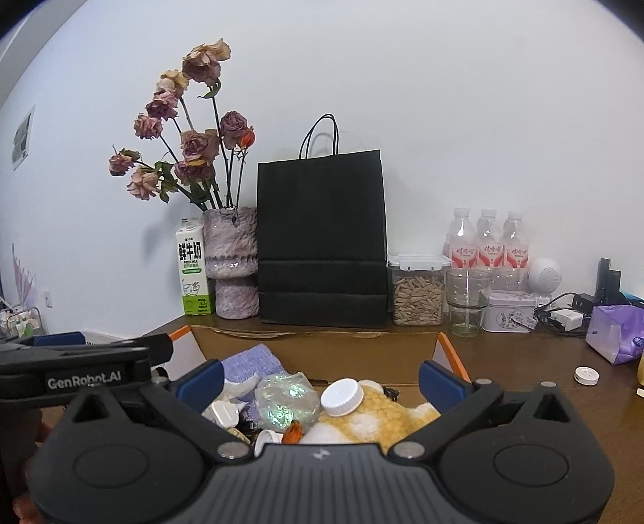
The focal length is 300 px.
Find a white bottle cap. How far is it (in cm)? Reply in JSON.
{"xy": [343, 397], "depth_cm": 19.4}
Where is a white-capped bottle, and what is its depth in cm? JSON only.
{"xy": [488, 230], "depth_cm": 55.8}
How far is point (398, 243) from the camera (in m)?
0.634
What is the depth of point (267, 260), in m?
0.599
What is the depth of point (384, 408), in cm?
19.6
